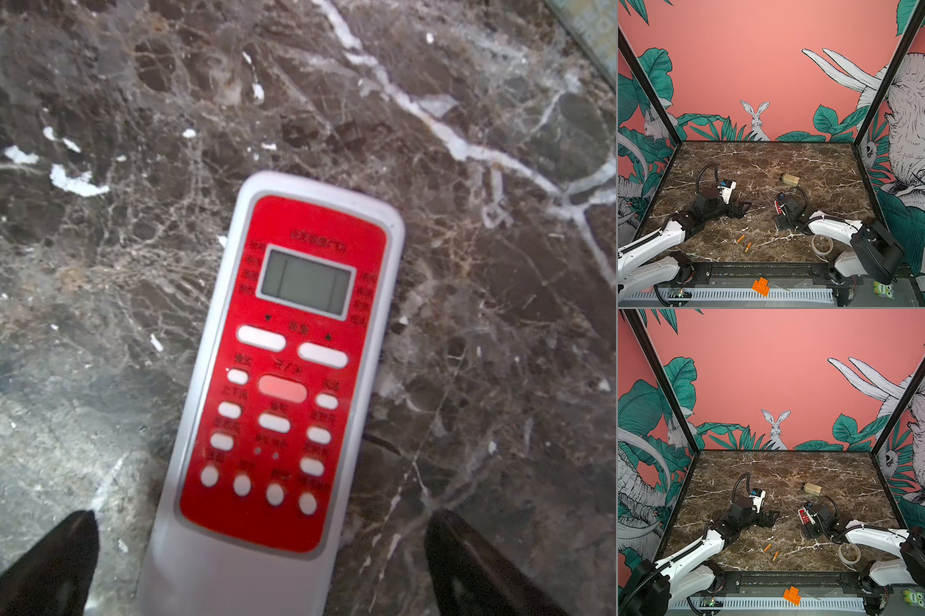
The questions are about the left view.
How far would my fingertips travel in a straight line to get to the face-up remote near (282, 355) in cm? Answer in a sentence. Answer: The straight-line distance between the gripper tips and the face-up remote near (282, 355) is 4.5 centimeters.
